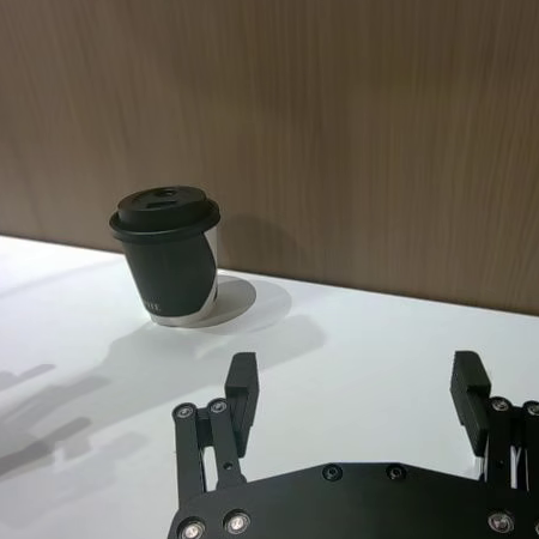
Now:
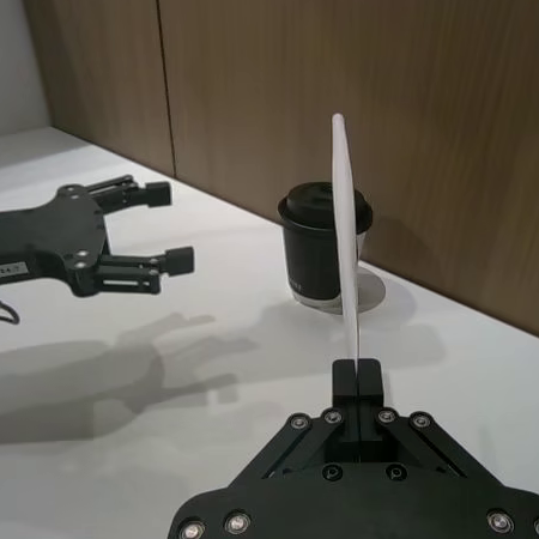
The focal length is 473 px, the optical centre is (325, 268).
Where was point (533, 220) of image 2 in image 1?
[380, 180]
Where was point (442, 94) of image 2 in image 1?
[260, 70]
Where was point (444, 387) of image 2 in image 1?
[333, 368]
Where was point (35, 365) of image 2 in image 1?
out of view
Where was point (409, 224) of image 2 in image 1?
[262, 217]
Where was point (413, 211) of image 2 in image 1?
[263, 202]
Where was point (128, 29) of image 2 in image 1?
out of view
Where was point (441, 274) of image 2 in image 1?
[308, 262]
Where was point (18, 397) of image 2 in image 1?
out of view
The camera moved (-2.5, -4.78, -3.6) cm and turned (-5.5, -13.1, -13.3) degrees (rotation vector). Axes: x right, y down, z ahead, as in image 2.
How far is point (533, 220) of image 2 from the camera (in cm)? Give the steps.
Match in image 1: (380, 180)
Lens distortion: small
Without the rotation = (380, 180) rotated by (5.5, 13.1, 13.3) degrees = (523, 155)
Shift in y = 155 - 220 = -65 px
Pixels from centre = 155 - 268 = -113 px
Depth = (focal length * move down - pixels from centre * move ahead) / shift = (473 * (-4.78) - (-113) * (-3.6)) / (-65) = (-2260.94 - 406.8) / (-65) = -2667.74 / (-65) = 41.0 cm
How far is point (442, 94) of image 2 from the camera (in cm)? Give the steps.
Match in image 1: (260, 70)
Lens distortion: small
Without the rotation = (260, 70) rotated by (5.5, 13.1, 13.3) degrees = (423, 16)
Shift in y = 16 - 94 = -78 px
Pixels from centre = 16 - 268 = -252 px
Depth = (focal length * move down - pixels from centre * move ahead) / shift = (473 * (-4.78) - (-252) * (-3.6)) / (-78) = (-2260.94 - 907.2) / (-78) = -3168.14 / (-78) = 40.6 cm
